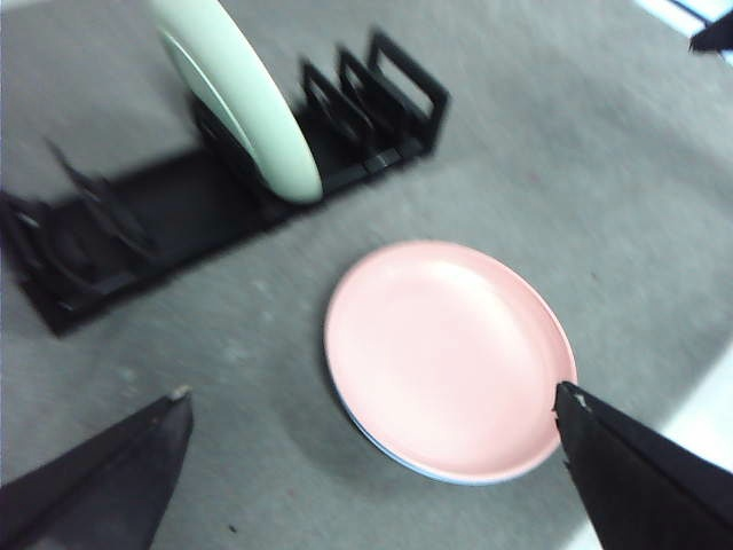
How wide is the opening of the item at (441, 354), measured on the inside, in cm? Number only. 19.6
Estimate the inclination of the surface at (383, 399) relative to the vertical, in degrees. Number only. 86
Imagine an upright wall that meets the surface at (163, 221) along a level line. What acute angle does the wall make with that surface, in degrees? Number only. 89
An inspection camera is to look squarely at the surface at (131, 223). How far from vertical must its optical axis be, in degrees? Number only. 47
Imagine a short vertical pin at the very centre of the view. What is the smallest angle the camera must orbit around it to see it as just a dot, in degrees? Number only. 35
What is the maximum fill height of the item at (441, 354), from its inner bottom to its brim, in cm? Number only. 2.2
